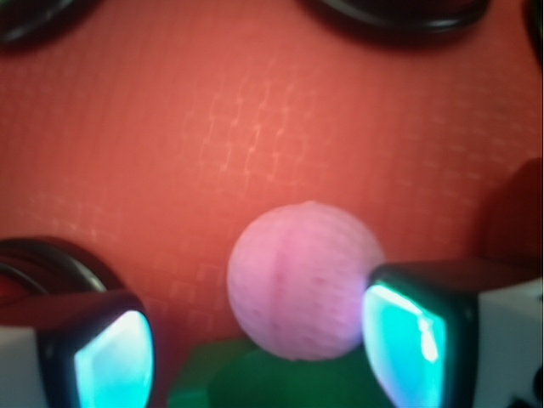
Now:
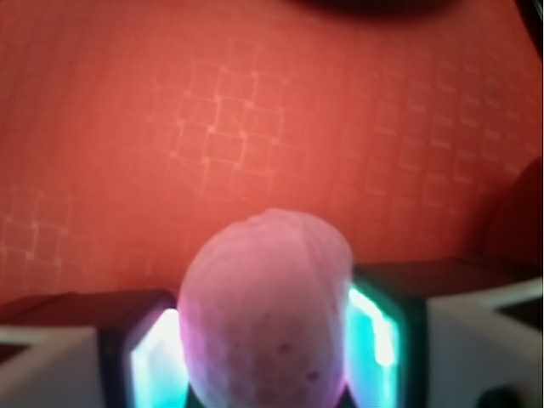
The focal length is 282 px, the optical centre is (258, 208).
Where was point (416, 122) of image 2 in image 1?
[436, 131]
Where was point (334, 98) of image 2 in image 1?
[372, 110]
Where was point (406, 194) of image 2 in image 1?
[427, 186]
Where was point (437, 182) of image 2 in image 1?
[452, 177]
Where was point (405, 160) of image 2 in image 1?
[426, 160]
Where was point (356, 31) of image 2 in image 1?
[391, 59]
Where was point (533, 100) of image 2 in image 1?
[535, 114]
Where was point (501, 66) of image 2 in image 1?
[508, 87]
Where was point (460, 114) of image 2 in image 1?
[472, 125]
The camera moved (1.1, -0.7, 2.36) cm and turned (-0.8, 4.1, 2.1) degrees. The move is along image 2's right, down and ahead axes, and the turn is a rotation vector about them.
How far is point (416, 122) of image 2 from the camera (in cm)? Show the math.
Same point in image 1: (436, 131)
Lens distortion: too large to triangulate
Depth ≈ 7.3 cm
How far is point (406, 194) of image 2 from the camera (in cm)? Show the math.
Same point in image 1: (427, 186)
Lens distortion: small
Corrected for the turn = (427, 186) rotated by (0.8, -4.1, -2.1) degrees = (400, 177)
Parallax in y = 177 - 194 = -17 px
Pixels from centre = 177 - 208 = -31 px
Depth = (focal length · move down - pixels from centre · move ahead) / parallax = (282 · (-0.7) - (-31) · 2.36) / (-17) = (-197.4 - (-73.16)) / (-17) = -124.24 / (-17) = 7.3 cm
